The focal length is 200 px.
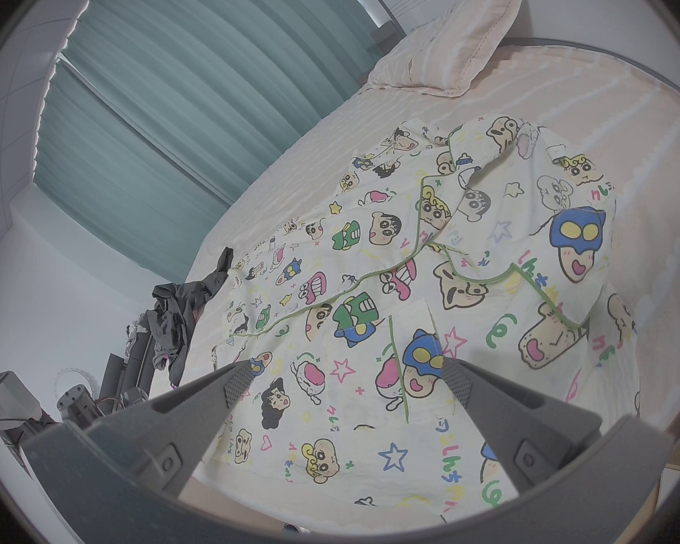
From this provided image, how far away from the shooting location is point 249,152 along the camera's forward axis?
1.32 m

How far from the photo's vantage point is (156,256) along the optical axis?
1.89 m

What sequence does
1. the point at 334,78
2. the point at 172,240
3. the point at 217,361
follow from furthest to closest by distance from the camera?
the point at 172,240
the point at 334,78
the point at 217,361

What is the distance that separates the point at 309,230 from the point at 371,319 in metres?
0.21

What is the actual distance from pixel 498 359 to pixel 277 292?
29.0cm

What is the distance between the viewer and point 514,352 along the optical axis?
9.1 centimetres

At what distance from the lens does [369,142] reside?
40.2 centimetres

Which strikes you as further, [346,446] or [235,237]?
[235,237]

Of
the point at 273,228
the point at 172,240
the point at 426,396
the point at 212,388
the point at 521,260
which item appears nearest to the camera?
the point at 212,388

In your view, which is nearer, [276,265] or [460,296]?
[460,296]

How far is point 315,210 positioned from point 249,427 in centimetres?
35.1

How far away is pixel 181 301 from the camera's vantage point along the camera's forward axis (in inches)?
21.54

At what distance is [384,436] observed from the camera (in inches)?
5.09

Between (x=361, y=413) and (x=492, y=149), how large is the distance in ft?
0.95

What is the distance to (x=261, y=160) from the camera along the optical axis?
4.567 ft

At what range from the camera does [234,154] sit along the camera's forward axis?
1305 mm

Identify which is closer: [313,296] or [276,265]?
[313,296]

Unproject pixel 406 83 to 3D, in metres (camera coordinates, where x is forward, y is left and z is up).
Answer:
(0.433, -0.195, 0.550)

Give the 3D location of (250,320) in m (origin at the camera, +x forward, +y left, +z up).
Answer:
(0.317, 0.149, -0.082)

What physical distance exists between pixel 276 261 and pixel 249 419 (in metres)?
0.27

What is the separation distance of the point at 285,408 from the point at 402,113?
591 millimetres

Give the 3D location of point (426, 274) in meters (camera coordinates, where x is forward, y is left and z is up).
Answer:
(0.172, -0.077, -0.003)

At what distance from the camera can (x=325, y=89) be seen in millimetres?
1084
